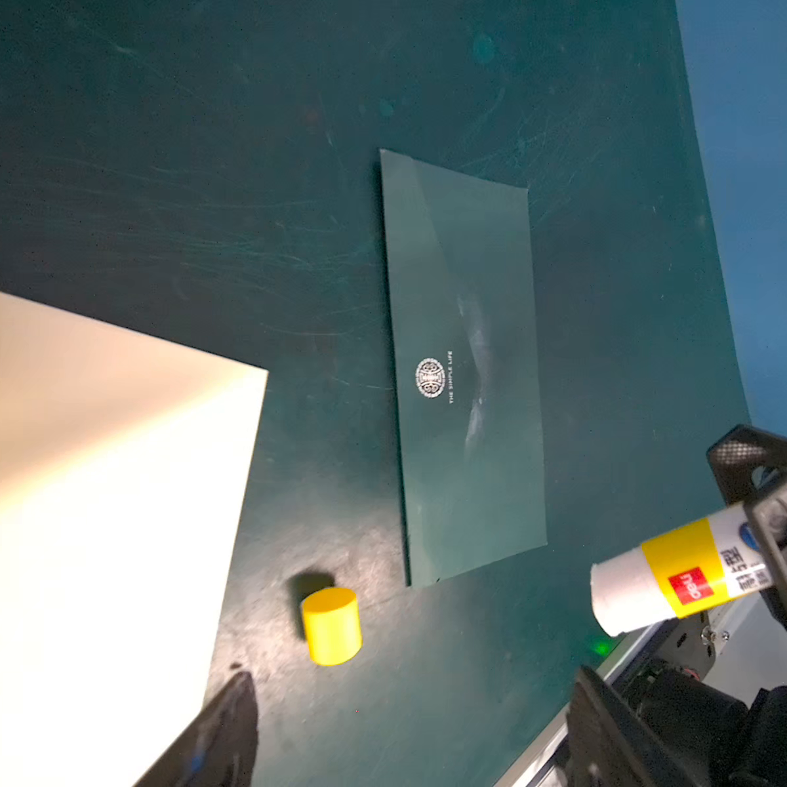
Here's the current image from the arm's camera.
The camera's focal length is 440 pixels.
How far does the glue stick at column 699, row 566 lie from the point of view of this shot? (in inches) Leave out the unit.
5.9
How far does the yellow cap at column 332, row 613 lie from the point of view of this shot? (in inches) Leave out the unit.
8.0
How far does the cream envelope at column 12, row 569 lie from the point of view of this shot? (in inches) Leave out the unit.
6.4
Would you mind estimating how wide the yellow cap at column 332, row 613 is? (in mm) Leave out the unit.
25
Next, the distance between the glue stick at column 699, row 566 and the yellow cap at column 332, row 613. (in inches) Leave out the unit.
5.9
